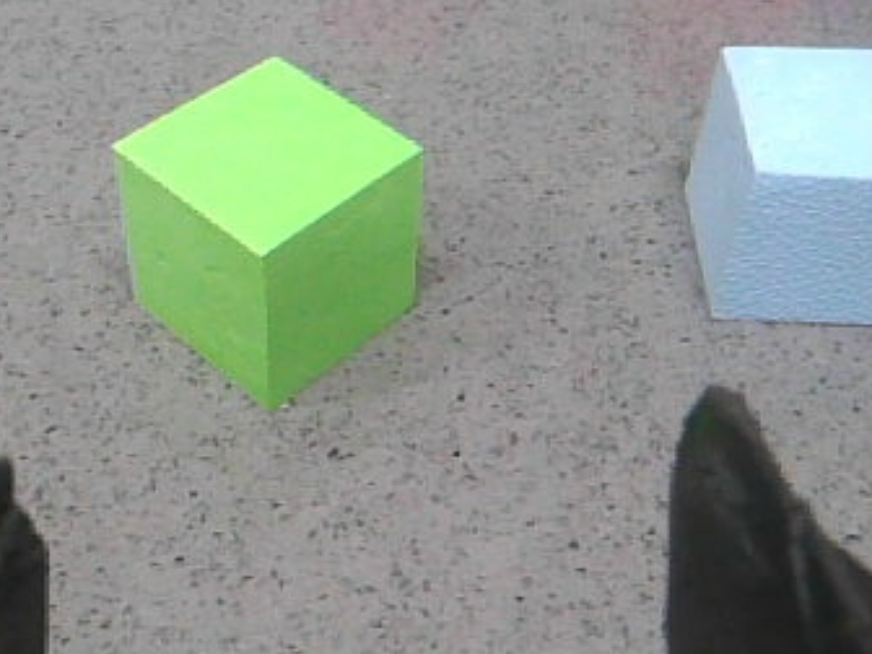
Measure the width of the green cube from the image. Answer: 8.8 cm
